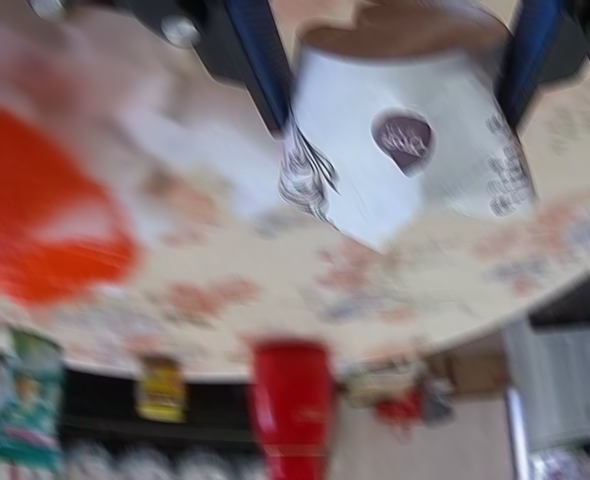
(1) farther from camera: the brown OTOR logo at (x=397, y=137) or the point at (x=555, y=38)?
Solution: The more distant is the brown OTOR logo at (x=397, y=137).
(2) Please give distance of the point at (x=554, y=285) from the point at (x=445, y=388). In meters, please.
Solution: My estimate is 3.633m.
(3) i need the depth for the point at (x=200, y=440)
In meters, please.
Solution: I'd estimate 2.292m.
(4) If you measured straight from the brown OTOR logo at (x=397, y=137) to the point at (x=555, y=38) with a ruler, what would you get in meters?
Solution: Around 0.038m.
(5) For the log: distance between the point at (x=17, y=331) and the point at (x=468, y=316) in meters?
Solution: I'd say 0.769m.
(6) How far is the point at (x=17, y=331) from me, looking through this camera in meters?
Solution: Close to 0.733m.
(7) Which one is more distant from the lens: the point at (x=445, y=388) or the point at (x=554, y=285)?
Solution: The point at (x=445, y=388) is farther.
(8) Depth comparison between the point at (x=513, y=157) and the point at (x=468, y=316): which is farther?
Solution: I think the point at (x=468, y=316).
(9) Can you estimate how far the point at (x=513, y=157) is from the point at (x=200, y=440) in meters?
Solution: I'd say 2.510m.
